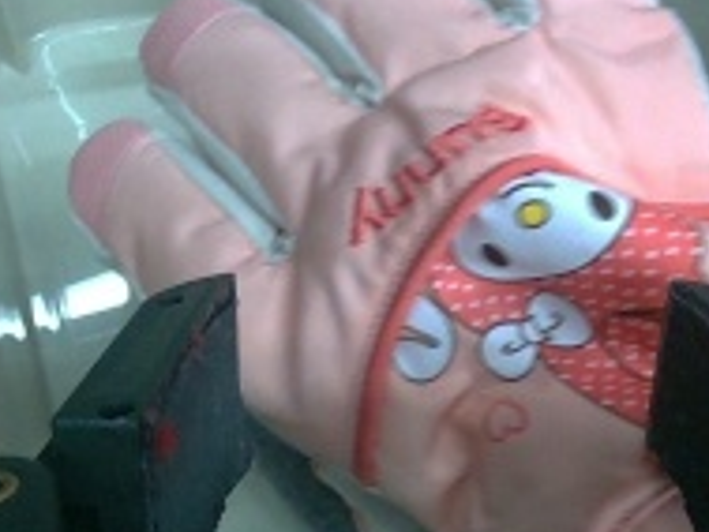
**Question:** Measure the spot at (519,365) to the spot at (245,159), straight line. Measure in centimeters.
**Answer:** 5.4 centimeters.

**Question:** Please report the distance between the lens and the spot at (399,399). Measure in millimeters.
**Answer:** 119 millimeters.

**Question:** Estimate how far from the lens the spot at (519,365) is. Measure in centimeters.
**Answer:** 11.7 centimeters.

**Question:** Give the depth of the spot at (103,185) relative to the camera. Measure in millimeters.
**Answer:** 147 millimeters.

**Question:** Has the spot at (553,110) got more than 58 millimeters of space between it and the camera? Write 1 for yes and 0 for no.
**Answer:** 1

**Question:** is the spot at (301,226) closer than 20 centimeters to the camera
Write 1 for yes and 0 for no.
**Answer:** 1

